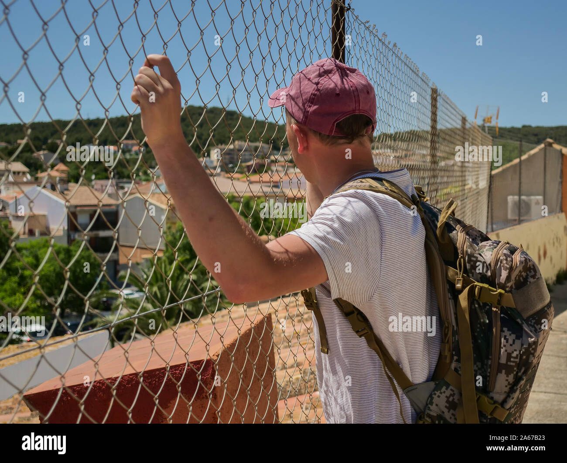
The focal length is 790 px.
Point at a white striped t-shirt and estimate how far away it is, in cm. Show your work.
Location: (383, 295)
Opposite edges: (370, 175), (372, 421)
Size in the image = √((372 − 370)² + (421 − 175)²) = 246 px
Real size ≈ 50.0 cm
Distance = focal length × real size / size in the image = 790 × 50.0 / 246 = 160.6 cm
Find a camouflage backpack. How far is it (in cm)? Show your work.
Location: (470, 319)
Opposite edges: (417, 185), (502, 421)
Size in the image = √((502 − 417)² + (421 − 185)²) = 251 px
Real size ≈ 52.8 cm
Distance = focal length × real size / size in the image = 790 × 52.8 / 251 = 166.2 cm
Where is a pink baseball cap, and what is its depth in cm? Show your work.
Location: (328, 96)
Opposite edges: (270, 96), (375, 96)
Size in the image = 375 − 270 = 105 px
Real size ≈ 22.4 cm
Distance = focal length × real size / size in the image = 790 × 22.4 / 105 = 168.5 cm
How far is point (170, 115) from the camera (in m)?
1.403
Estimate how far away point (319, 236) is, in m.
1.440
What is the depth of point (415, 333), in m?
1.643
